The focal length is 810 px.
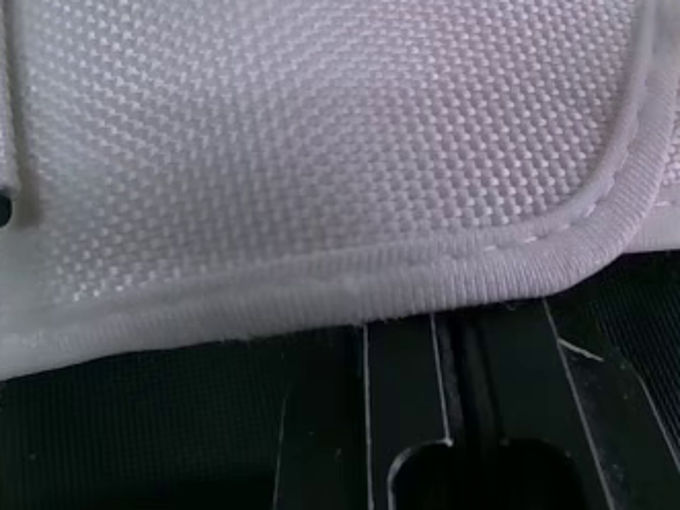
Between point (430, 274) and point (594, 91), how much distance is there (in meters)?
0.026

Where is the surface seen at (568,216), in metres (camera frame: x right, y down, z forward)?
(0.021, -0.003, 0.072)

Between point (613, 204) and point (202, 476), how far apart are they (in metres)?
0.053

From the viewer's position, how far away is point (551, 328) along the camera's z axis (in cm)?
6.9

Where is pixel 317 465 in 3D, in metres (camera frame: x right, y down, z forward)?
(-0.002, 0.016, 0.063)

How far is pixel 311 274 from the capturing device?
0.070 m

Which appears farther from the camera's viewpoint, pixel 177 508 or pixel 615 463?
pixel 177 508

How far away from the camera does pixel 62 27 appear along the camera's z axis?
0.080 meters

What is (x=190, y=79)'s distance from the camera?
0.076 m

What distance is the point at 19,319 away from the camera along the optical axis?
0.260 ft

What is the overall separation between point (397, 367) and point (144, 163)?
0.031 m

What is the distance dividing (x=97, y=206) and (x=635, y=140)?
2.07 inches

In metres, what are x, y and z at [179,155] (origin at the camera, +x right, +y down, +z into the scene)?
(-0.015, -0.009, 0.075)

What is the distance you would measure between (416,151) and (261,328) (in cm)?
2.1

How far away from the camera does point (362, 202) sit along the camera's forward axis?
0.234 ft

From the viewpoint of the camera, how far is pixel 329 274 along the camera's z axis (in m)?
0.070

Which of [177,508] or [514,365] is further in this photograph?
[177,508]

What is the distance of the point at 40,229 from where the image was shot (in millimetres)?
79

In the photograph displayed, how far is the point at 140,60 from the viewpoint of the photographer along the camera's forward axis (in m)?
0.077

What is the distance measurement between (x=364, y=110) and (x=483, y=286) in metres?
0.019
